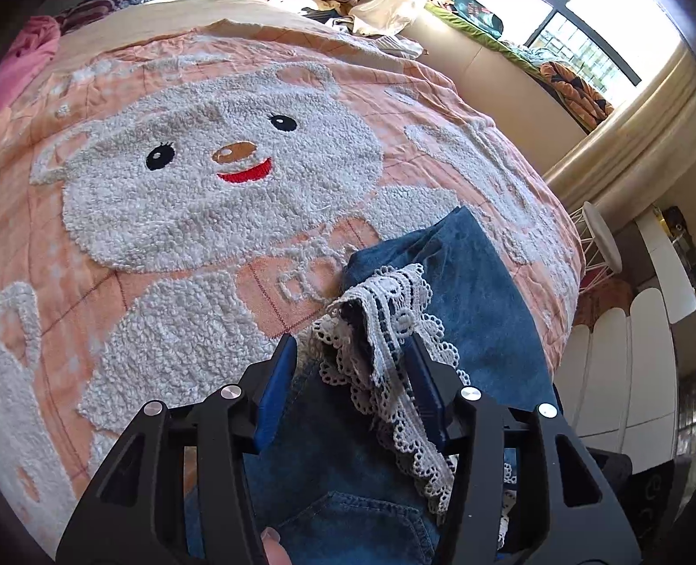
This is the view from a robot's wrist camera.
measured depth of point (288, 71) (cm) = 26
point (119, 274) depth from viewpoint (cm) = 12
distance from camera to point (155, 203) (cm) = 14
point (328, 474) depth from viewpoint (cm) = 10
direct distance point (155, 203)–point (203, 329) (cm) = 9
camera-to-point (344, 143) distance (cm) = 23
